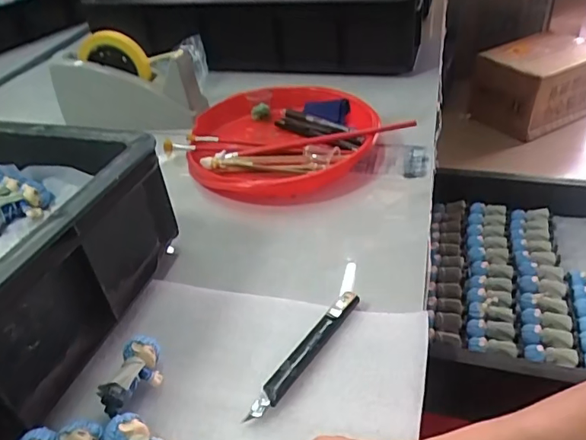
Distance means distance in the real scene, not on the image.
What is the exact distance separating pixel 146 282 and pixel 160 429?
15.4 centimetres

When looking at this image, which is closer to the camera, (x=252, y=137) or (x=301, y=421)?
(x=301, y=421)

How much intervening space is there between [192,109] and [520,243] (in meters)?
0.53

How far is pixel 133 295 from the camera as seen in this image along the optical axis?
46.1cm

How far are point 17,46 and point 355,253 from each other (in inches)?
37.31

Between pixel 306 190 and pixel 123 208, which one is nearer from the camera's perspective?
pixel 123 208

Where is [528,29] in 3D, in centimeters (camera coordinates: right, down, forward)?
(117.5, -95.1, 253.0)

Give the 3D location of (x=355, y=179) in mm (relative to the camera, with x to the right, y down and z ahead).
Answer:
(75, -48, 603)

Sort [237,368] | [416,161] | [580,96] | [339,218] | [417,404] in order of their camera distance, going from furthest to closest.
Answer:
[580,96]
[416,161]
[339,218]
[237,368]
[417,404]

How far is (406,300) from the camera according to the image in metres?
0.44

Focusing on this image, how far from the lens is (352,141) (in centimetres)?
64.7

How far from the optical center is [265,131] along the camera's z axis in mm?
691

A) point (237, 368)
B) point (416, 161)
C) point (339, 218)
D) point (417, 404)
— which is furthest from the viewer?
point (416, 161)

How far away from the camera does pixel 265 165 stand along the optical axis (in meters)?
0.63

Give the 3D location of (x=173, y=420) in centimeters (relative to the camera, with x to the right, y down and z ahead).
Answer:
(-8.6, 14.4, 36.4)

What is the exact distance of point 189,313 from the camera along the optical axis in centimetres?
44.0

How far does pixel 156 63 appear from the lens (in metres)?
0.79

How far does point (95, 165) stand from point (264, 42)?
1.500ft

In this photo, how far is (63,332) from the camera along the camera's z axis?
387 mm

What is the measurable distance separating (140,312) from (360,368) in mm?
198

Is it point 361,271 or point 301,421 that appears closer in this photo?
point 301,421

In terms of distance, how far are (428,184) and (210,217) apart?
0.25 m

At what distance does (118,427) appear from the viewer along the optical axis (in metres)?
0.33
